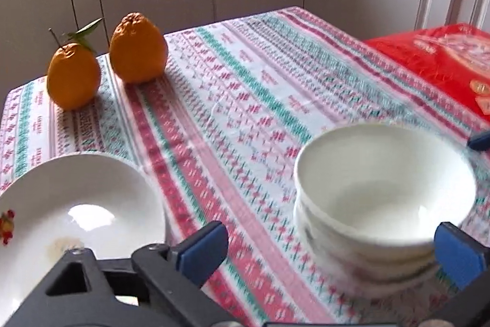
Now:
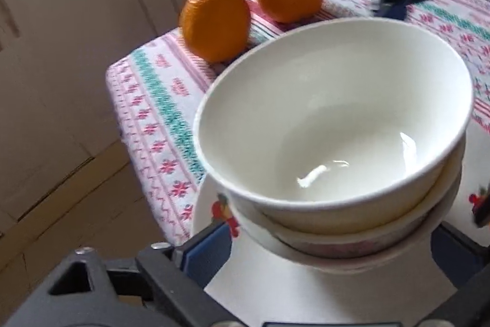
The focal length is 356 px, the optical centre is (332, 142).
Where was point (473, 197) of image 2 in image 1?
hidden
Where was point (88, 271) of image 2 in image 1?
on the gripper
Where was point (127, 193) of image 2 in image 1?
hidden
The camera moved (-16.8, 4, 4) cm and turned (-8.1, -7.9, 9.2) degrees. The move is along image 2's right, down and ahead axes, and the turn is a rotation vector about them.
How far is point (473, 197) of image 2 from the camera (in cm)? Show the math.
Match in image 1: hidden, so can't triangulate
Depth by eye ≈ 19.6 cm
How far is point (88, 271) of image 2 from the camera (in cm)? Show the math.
Match in image 1: it moves with the camera, so can't triangulate
Depth by eye ≈ 7.6 cm
